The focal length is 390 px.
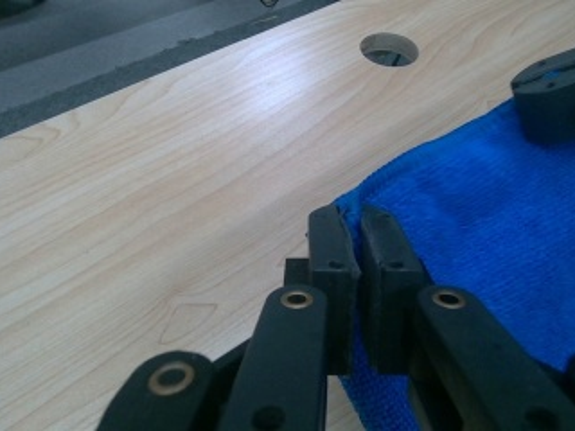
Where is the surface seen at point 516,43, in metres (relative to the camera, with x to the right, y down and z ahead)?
(0.201, -0.151, 0.329)

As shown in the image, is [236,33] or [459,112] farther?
[236,33]

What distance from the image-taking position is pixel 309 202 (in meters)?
0.234

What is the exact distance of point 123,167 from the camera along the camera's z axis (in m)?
0.252

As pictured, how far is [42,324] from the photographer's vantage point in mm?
194

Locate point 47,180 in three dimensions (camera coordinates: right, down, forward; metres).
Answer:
(-0.147, -0.022, 0.246)

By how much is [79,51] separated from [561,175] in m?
1.516

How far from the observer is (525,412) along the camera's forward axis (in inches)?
1.67

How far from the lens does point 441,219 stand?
12.5cm

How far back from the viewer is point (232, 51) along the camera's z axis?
1.058ft

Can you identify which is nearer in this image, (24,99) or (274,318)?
(274,318)

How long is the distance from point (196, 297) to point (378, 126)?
167 millimetres

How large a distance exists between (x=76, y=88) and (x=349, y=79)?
118.0 cm

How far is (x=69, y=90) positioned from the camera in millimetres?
1212

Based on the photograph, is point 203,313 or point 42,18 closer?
point 203,313

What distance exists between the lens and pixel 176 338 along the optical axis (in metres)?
0.189

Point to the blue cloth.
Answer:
(536, 243)

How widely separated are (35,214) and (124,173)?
0.177ft
